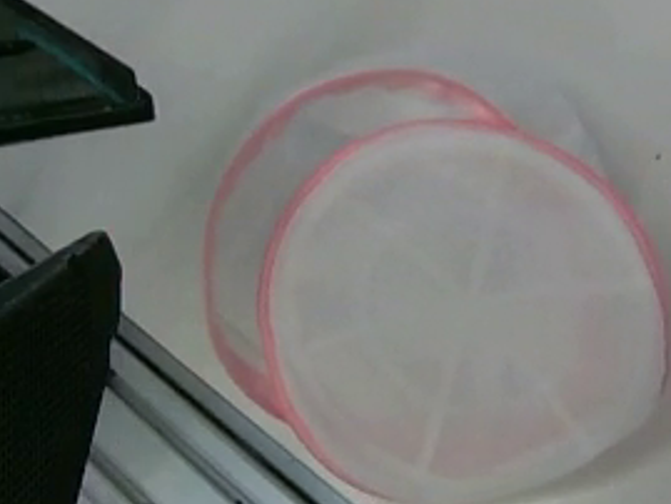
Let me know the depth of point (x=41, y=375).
Around 124 mm.
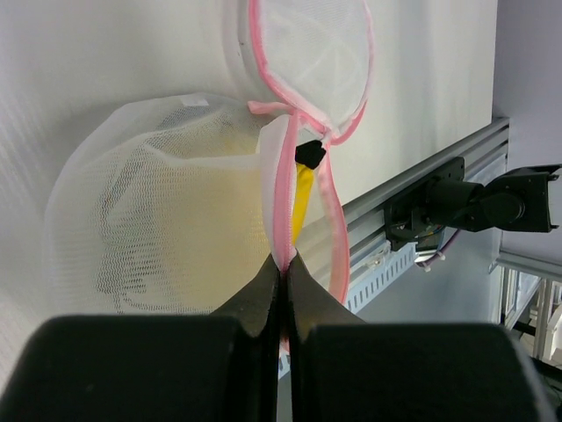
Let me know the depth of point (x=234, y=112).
Around 247 mm.
